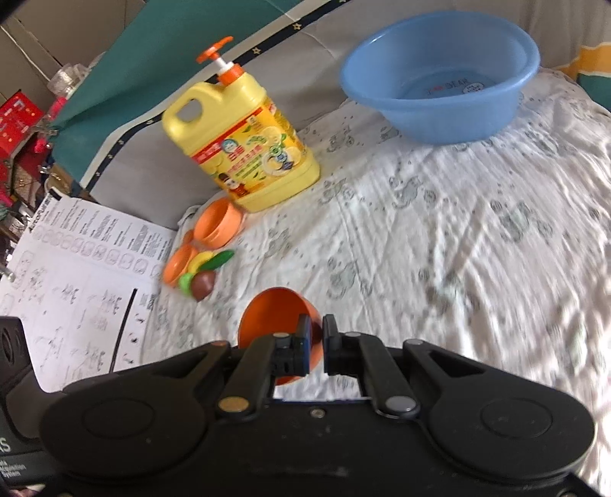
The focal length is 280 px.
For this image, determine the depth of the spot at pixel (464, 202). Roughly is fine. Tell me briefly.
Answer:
The depth of the spot at pixel (464, 202) is 27 centimeters.
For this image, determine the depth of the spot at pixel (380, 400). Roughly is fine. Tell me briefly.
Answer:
The depth of the spot at pixel (380, 400) is 6 centimeters.
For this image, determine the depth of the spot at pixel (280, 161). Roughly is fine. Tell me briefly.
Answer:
The depth of the spot at pixel (280, 161) is 39 centimeters.
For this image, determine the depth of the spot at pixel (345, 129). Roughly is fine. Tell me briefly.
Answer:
The depth of the spot at pixel (345, 129) is 43 centimeters.
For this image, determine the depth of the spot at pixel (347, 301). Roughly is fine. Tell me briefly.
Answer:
The depth of the spot at pixel (347, 301) is 29 centimeters.
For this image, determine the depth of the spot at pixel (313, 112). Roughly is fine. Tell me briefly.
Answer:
The depth of the spot at pixel (313, 112) is 47 centimeters.
